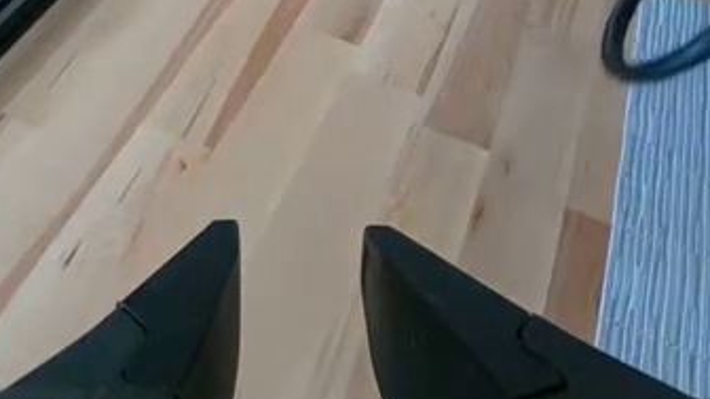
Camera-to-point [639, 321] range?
34.8 centimetres

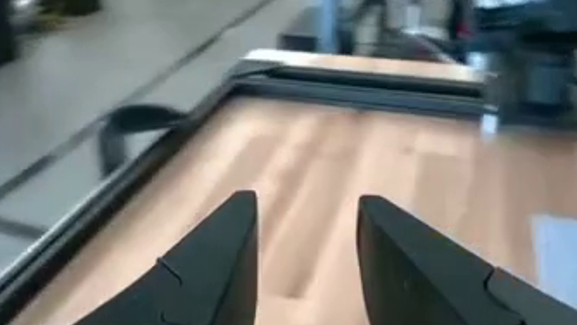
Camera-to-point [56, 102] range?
292.7 centimetres

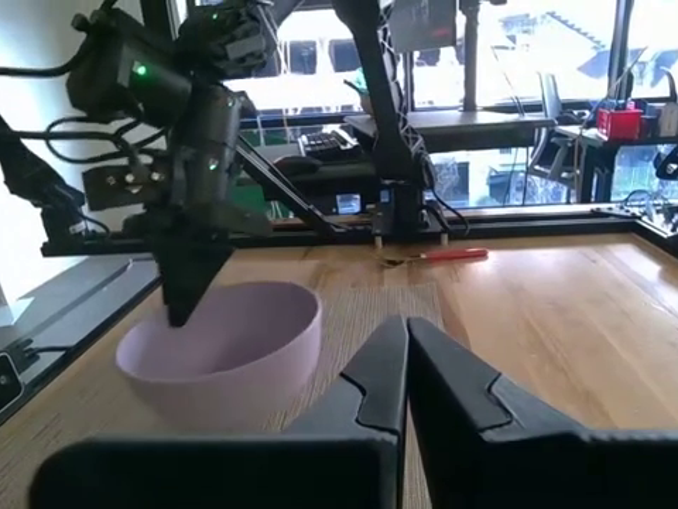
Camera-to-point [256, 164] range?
77.3 centimetres

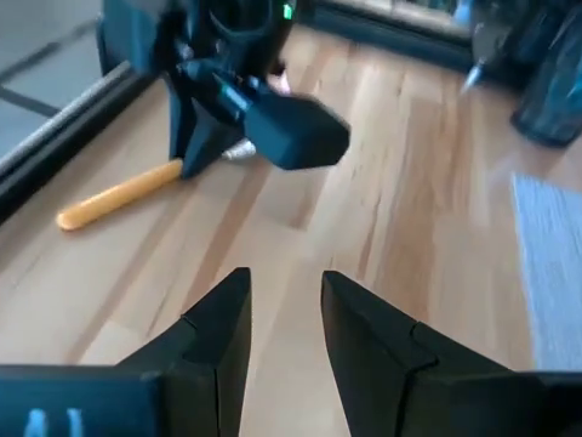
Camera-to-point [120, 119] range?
32.5 centimetres

